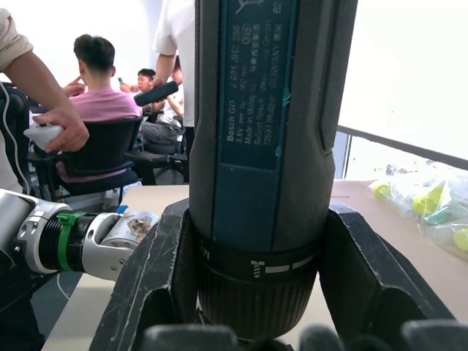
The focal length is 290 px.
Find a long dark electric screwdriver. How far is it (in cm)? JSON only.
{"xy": [262, 166], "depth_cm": 6.3}
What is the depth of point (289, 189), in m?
0.064
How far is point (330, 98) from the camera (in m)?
0.061
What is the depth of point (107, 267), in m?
0.257
